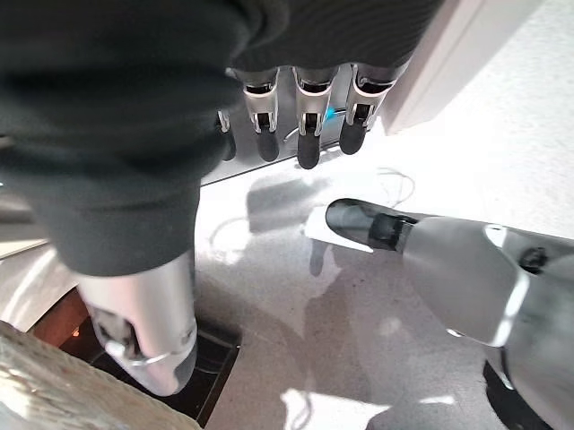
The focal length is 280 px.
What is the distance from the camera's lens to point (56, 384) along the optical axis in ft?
0.488

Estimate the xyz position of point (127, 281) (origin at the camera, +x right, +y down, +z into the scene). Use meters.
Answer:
(-0.032, 0.012, 0.063)

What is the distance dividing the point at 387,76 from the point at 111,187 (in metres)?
0.110

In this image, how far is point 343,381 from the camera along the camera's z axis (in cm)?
48.3

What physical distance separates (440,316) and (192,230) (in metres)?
0.196

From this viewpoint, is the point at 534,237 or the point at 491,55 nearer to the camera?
the point at 534,237

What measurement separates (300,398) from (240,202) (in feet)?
1.178

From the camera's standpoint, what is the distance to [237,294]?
1.676ft

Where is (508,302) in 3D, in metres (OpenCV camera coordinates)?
(0.125, 0.039, 0.151)

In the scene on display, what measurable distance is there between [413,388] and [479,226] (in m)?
0.406

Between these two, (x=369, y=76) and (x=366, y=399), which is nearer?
(x=369, y=76)

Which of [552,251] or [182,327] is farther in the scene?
[552,251]

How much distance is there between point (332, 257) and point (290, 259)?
7.4 centimetres

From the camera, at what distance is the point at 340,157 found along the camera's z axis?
0.499 metres

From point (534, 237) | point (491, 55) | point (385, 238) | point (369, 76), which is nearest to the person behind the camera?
point (369, 76)

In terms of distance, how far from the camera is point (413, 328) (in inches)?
18.55

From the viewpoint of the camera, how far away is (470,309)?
0.172m

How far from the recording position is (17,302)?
1.713ft

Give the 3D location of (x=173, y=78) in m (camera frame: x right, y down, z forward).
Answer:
(-0.017, -0.026, 0.048)

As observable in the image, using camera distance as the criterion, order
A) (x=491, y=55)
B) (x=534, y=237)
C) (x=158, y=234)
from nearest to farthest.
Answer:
(x=158, y=234) → (x=534, y=237) → (x=491, y=55)

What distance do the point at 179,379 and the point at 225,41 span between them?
3.53 inches

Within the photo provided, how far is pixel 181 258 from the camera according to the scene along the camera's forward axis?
0.223ft

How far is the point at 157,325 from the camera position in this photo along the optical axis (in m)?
0.072
